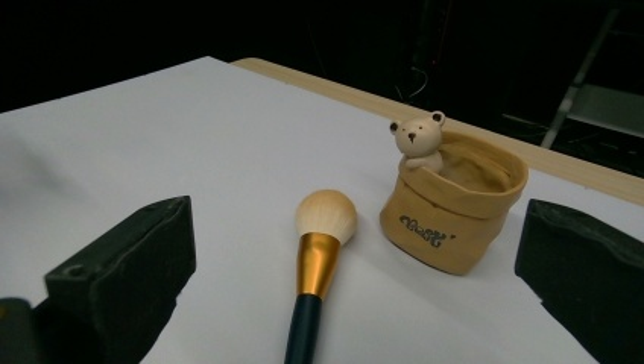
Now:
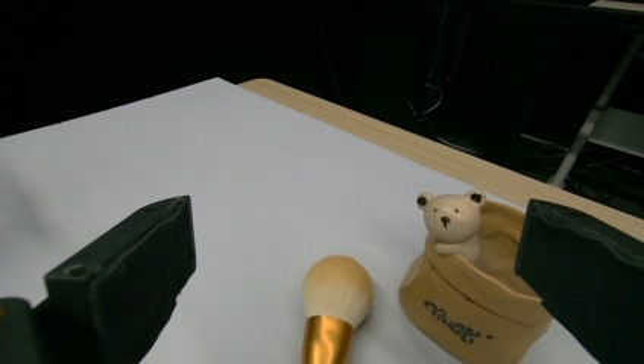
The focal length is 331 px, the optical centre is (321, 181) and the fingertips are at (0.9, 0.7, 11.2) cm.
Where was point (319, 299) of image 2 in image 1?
[310, 220]
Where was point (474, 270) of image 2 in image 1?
[437, 177]
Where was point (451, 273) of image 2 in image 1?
[420, 184]
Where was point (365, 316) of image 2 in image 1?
[350, 236]
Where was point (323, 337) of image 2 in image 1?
[313, 247]
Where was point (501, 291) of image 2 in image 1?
[460, 192]
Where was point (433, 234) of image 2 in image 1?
[404, 153]
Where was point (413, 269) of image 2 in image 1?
[391, 195]
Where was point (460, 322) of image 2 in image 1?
[429, 228]
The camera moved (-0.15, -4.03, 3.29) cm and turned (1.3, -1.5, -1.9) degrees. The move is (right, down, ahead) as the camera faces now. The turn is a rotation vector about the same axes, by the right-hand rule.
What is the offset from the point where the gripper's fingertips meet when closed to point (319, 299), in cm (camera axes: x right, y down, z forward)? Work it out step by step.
Same point in image 1: (310, 220)
Lens distortion: small
Without the rotation = (310, 220) rotated by (-1.3, 1.5, 1.9) degrees = (317, 227)
Shift in y = 227 - 299 = -72 px
Pixels from centre = 227 - 181 = 46 px
Depth = (focal length × move down - pixels from centre × move ahead) / shift = (331 × (-4.03) - 46 × 3.29) / (-72) = (-1333.93 - 151.34) / (-72) = -1485.27 / (-72) = 20.6 cm
Right of the camera = (x - centre x) × depth / focal length = (319 - 321) × 20.6 / 331 = -0.1 cm
Down from the camera = (y - centre y) × depth / focal length = (299 - 181) × 20.6 / 331 = 7.3 cm
From the fingertips = (right, down, depth) - fingertips = (-0.1, 7.3, 20.6) - (0.9, 0.7, 11.2) = (-1.0, 6.6, 9.4) cm
Between the fingers? no
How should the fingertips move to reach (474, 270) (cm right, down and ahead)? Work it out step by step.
Same point in image 1: (437, 177)
Lens distortion: small
Without the rotation = (437, 177) rotated by (-1.3, 1.5, 1.9) degrees = (447, 189)
Shift in y = 189 - 270 = -81 px
Pixels from centre = 189 - 181 = 8 px
Depth = (focal length × move down - pixels from centre × move ahead) / shift = (331 × (-4.03) - 8 × 3.29) / (-81) = (-1333.93 - 26.32) / (-81) = -1360.25 / (-81) = 16.8 cm
Right of the camera = (x - centre x) × depth / focal length = (474 - 321) × 16.8 / 331 = 7.8 cm
Down from the camera = (y - centre y) × depth / focal length = (270 - 181) × 16.8 / 331 = 4.5 cm
From the fingertips = (right, down, depth) - fingertips = (7.8, 4.5, 16.8) - (0.9, 0.7, 11.2) = (6.9, 3.8, 5.6) cm
Between the fingers? no
